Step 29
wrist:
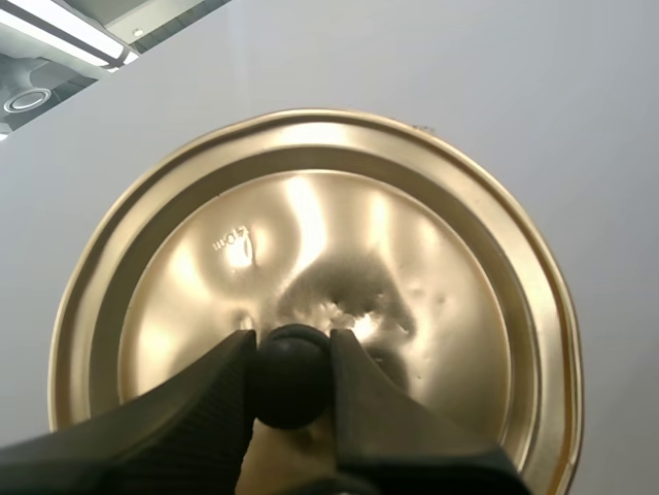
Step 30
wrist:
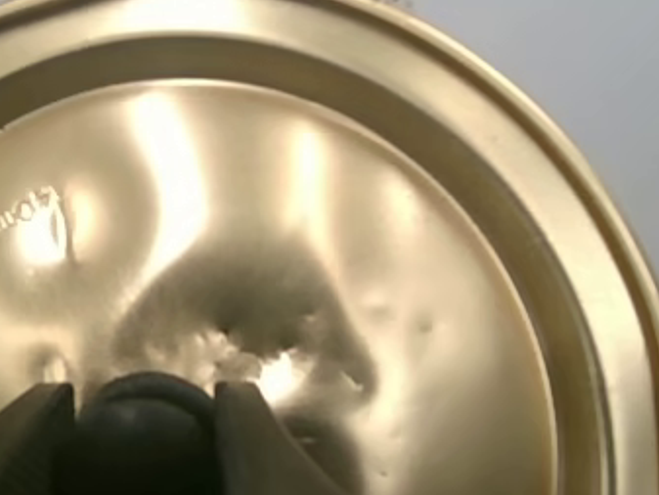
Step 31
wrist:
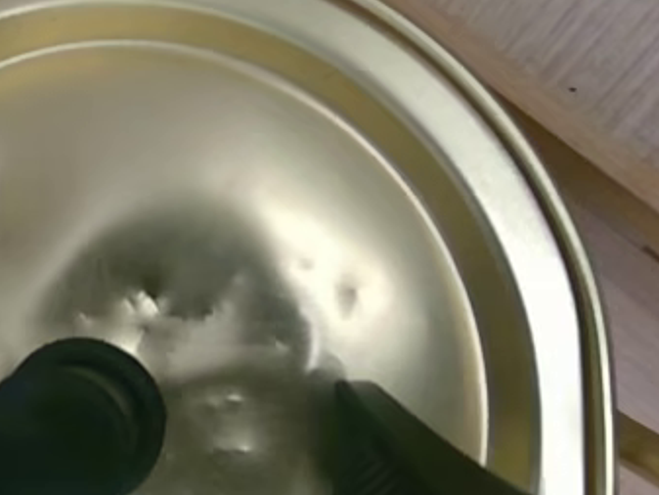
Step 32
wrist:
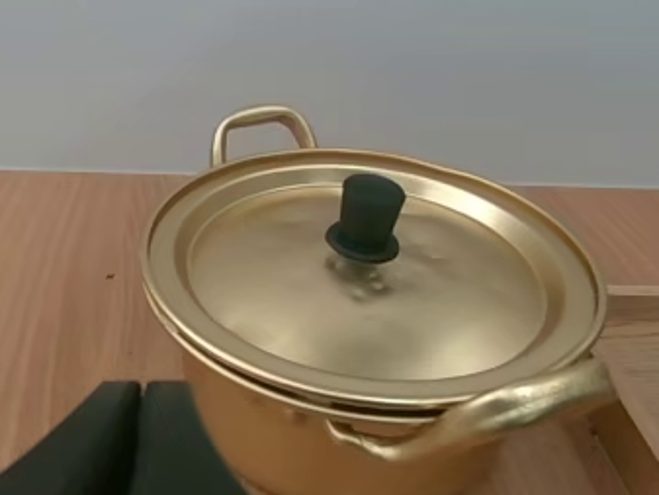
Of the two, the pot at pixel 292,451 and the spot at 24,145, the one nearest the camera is the pot at pixel 292,451.
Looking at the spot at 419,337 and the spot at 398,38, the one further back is the spot at 398,38.
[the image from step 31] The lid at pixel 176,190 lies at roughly 13 cm from the camera.
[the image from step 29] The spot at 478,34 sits 33 cm from the camera.
